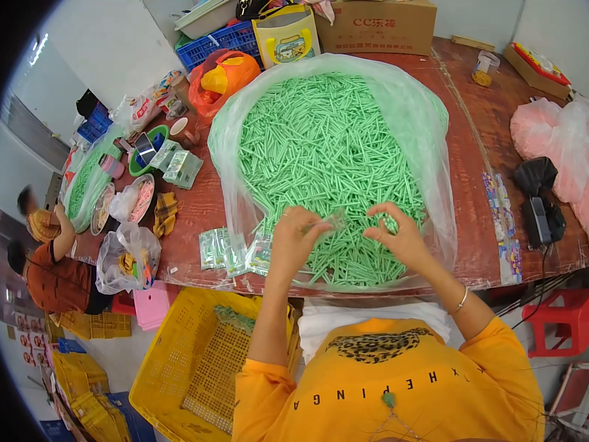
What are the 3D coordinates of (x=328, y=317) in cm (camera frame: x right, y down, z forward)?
(8.5, 25.9, 56.8)

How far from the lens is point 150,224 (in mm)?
702

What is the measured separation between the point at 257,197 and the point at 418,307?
50.4 centimetres

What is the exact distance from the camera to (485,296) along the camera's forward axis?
0.914 m

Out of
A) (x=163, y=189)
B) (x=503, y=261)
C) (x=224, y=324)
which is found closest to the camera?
(x=503, y=261)

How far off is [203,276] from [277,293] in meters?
0.309

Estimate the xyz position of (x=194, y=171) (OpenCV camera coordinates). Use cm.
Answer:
(-33.9, -16.6, 69.7)

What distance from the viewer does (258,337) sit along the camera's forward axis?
1.163ft

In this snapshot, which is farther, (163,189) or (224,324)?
(224,324)

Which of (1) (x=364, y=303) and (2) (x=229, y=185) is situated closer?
(2) (x=229, y=185)

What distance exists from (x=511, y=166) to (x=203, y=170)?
1011 mm

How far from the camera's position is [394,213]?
0.339 m

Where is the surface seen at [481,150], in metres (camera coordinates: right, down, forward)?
(0.555, -0.228, 0.489)

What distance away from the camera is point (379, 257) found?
436mm

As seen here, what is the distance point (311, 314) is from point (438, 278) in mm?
389

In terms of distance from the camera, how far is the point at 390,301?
52.4 cm

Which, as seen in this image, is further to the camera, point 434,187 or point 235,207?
point 235,207

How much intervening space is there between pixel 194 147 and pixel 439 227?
81.5 cm

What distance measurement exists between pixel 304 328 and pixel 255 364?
0.285 metres

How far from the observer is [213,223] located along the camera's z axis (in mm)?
610

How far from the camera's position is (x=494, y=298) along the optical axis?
0.930 meters

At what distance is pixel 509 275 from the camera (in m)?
0.367

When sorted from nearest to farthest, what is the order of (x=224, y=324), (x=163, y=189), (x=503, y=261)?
(x=503, y=261), (x=163, y=189), (x=224, y=324)
